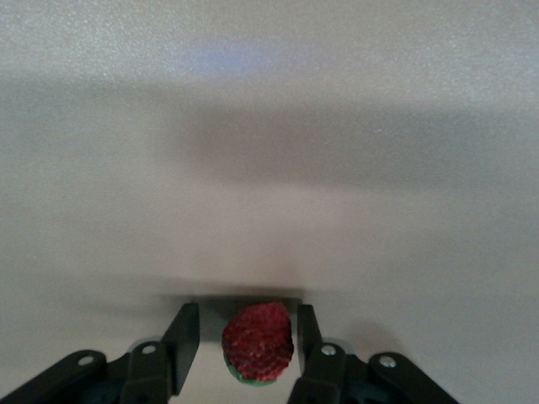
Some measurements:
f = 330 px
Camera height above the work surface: 129mm
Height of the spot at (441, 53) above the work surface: 0mm
